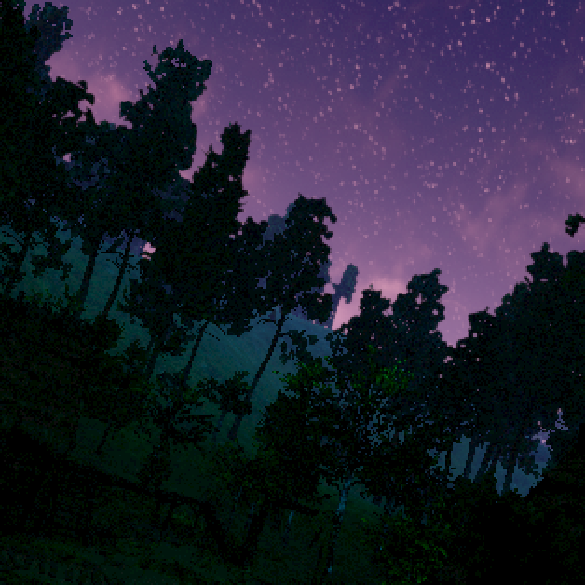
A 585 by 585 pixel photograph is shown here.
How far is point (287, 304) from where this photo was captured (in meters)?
66.0

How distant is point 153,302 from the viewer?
6401cm

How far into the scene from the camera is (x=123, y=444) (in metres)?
49.3

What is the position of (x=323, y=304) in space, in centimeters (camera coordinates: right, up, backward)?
(309, -131, -6832)

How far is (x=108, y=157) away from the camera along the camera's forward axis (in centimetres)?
6645

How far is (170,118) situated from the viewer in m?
64.9

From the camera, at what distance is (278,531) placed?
47.7 metres

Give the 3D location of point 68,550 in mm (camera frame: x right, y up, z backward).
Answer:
(-7870, -8924, -20123)

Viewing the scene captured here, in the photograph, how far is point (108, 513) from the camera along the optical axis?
27.4m

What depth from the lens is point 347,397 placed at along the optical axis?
7552 cm

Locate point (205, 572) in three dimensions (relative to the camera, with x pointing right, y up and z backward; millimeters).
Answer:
(-3589, -11178, -23702)

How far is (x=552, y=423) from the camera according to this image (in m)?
75.0
